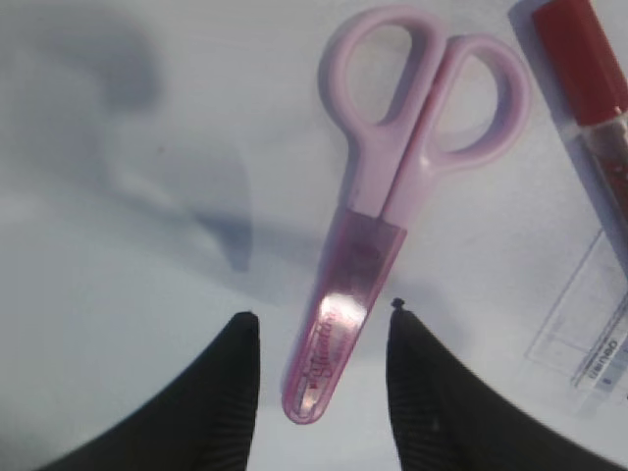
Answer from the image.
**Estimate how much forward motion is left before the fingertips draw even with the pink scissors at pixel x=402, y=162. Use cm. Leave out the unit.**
3.2

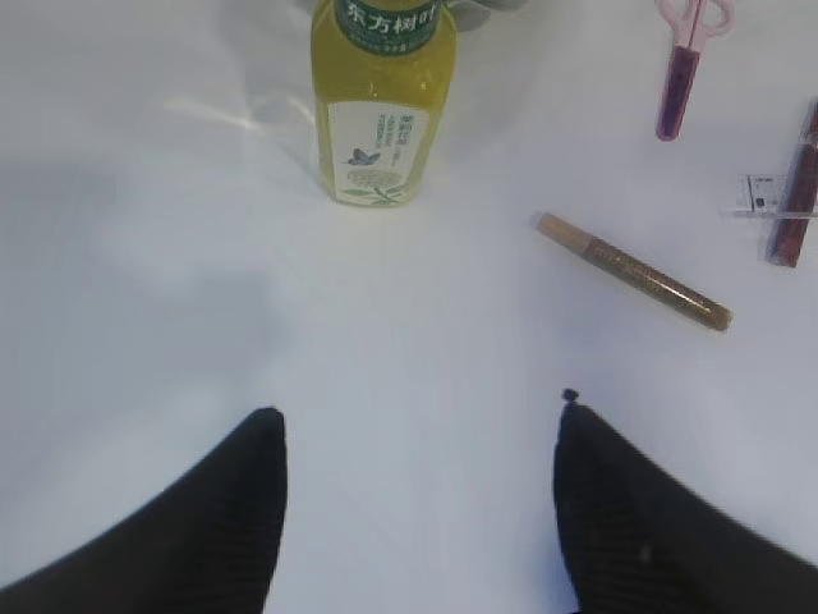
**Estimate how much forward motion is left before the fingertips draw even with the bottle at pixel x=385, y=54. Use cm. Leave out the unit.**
15.5

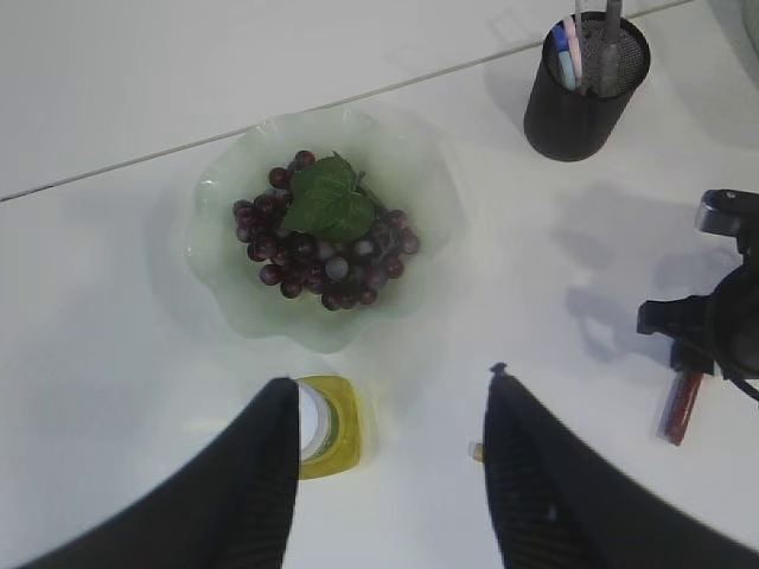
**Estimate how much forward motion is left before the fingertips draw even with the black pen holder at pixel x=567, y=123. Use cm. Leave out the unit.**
40.6

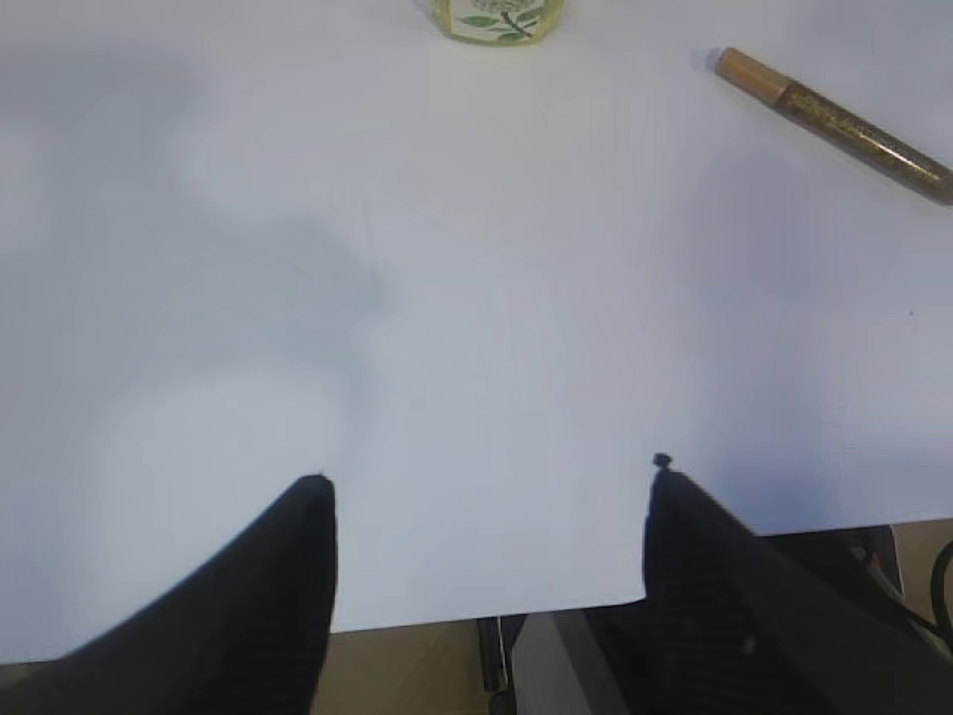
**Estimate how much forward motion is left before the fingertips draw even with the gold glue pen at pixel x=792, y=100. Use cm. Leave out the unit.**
25.7

